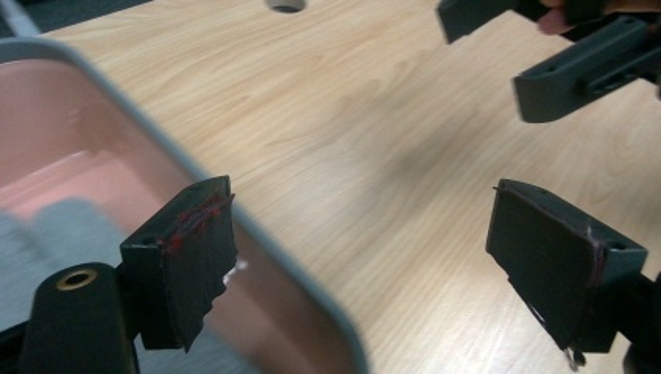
i need the depth for point (35, 112)
Report lengths in inches. A rough figure will do. Answer: 8 in
Check which of point (155, 289) and point (496, 243) is farther from the camera. Answer: point (496, 243)
Estimate depth: point (473, 55). Report lengths in inches. A rough figure will do. Answer: 16 in
I want to know how far point (533, 137) is from the camera. Report lengths in inches. A rough figure will do. Answer: 13 in
Depth estimate for point (566, 234), please. Report lengths in inches. A rough figure will do. Answer: 3 in
Depth to point (390, 47), please. Report lengths in inches. A rough figure will do. Answer: 15 in
What is the direct line distance between point (473, 55) and point (566, 234)? Report lengths in inches. A rough figure will do. Answer: 15 in
